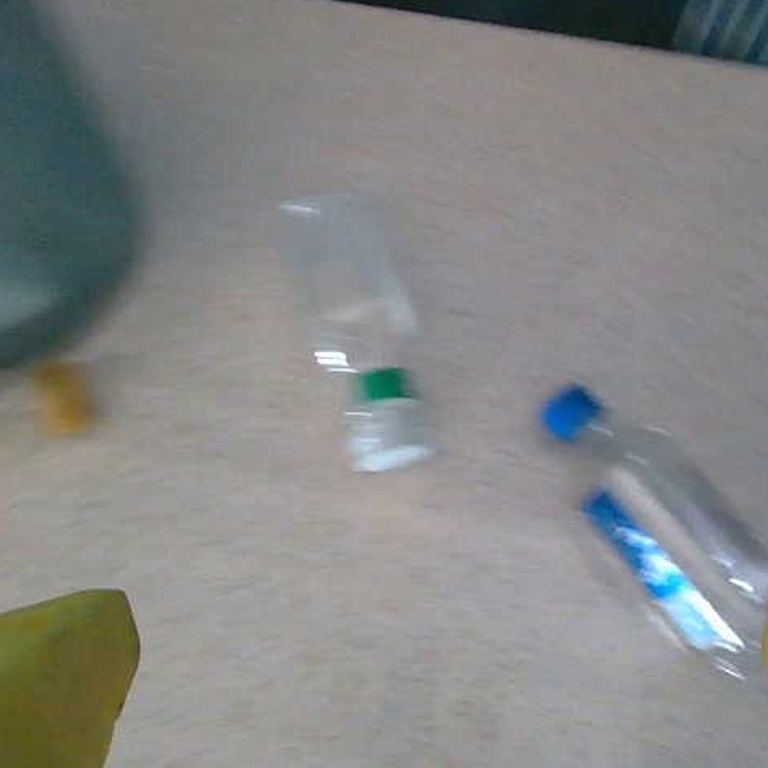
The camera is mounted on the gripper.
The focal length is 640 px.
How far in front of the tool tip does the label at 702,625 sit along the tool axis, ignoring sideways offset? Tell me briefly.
The label at 702,625: 0.153 metres.

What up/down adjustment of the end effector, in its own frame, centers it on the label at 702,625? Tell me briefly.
0.165 metres down.

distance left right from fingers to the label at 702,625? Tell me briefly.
Looks like 0.124 metres to the right.

